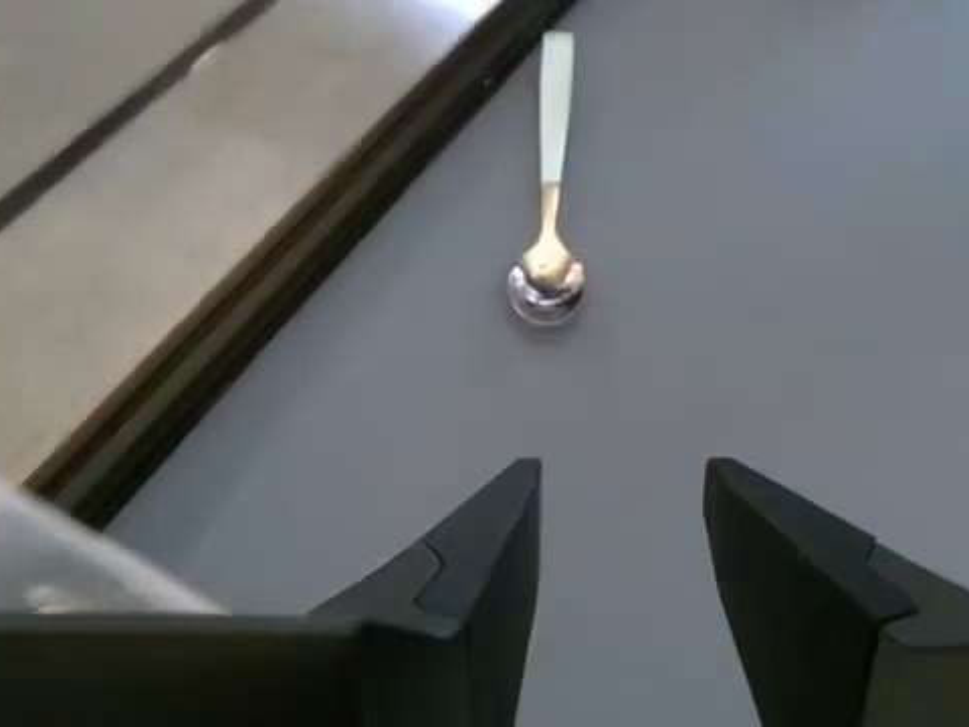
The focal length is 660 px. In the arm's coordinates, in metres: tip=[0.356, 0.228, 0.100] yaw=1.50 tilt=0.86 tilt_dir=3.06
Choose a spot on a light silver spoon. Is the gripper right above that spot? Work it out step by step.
Light silver spoon: pixel (550, 202)
Where the gripper would land: (594, 595)
Error right in the picture ≈ -0.014 m
Error up in the picture ≈ 0.150 m
Picture right, in the arm's axes = (cos(yaw), sin(yaw)) = (cos(1.50), sin(1.50)) = (0.071, 0.997)
Picture up, in the arm's axes = (-sin(yaw), cos(yaw)) = (-0.997, 0.071)
Move = error right × picture right + error up × picture up = -0.014 × (0.071, 0.997) + 0.150 × (-0.997, 0.071) = (-0.151, -0.003) m
Target = tip + move = (0.356, 0.228) + (-0.151, -0.003) = (0.205, 0.225) m
Distance to move = √((-0.151)² + (-0.003)²) = 0.151 m
Lined up (within 0.02 m)? 0.151 ≥ 0.02, so no
